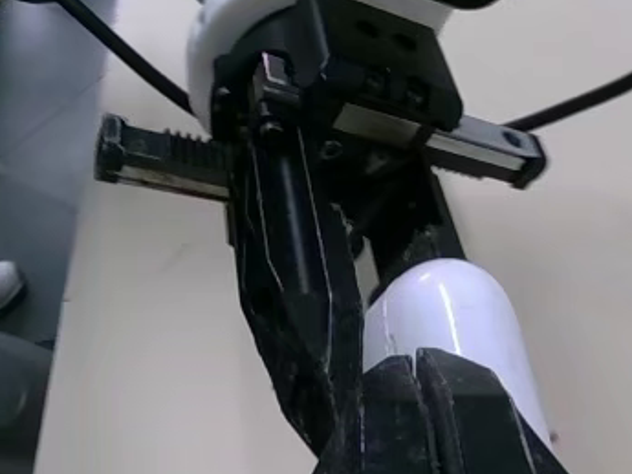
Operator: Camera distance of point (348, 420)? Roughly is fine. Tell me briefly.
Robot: In this image, the depth of point (348, 420) is roughly 7 cm.
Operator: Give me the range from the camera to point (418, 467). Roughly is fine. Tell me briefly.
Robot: The range from the camera to point (418, 467) is 7 cm.
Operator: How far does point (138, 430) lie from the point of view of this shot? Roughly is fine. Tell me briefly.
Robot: The estimated depth of point (138, 430) from the camera is 24 cm.
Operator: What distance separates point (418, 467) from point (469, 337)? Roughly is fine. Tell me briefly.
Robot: The distance from point (418, 467) to point (469, 337) is 5 cm.
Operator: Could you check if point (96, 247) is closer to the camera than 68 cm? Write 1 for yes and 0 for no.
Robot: 1
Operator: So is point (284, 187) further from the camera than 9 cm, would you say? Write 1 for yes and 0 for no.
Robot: 1
